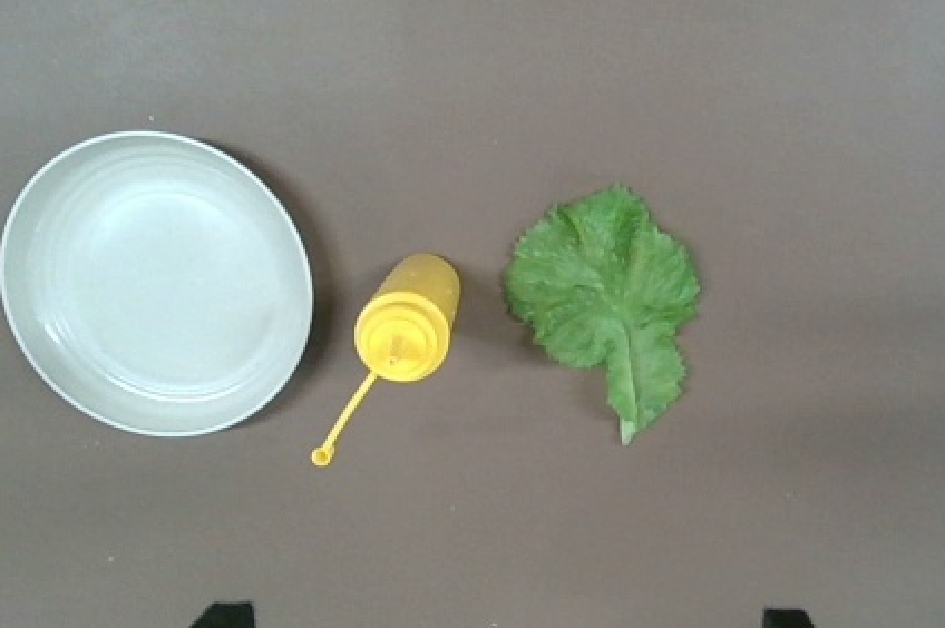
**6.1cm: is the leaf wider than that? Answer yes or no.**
Yes.

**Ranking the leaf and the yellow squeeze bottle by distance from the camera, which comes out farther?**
The leaf.

